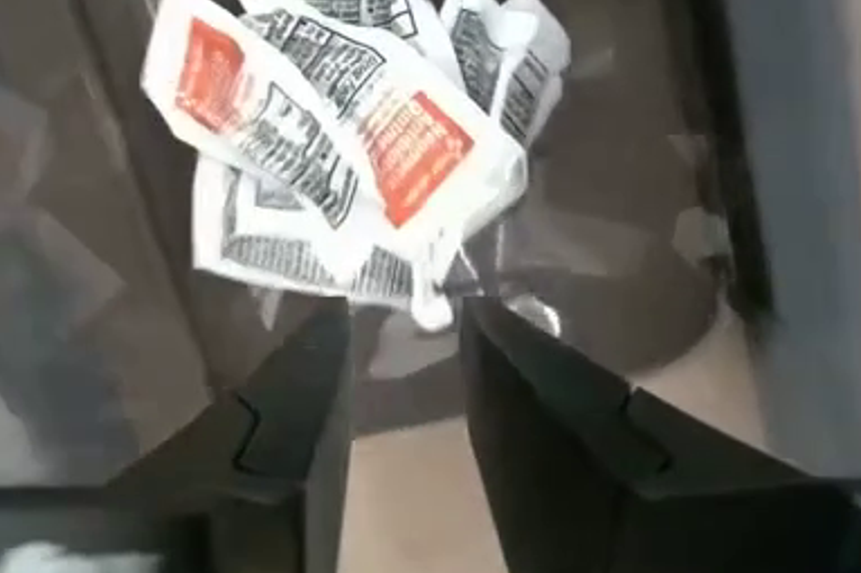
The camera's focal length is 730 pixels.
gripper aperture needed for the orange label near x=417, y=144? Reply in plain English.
Edge to edge, the orange label near x=417, y=144 spans 1.7 centimeters.
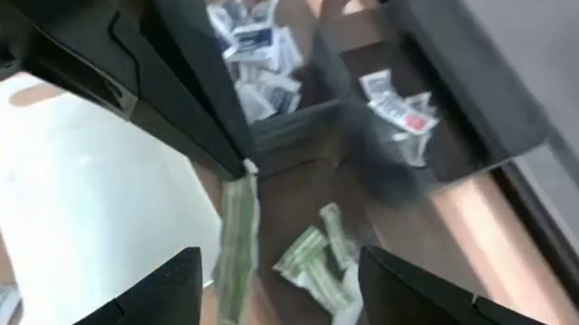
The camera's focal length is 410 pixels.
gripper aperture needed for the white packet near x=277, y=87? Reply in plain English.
Edge to edge, the white packet near x=277, y=87 spans 2.8 centimeters.
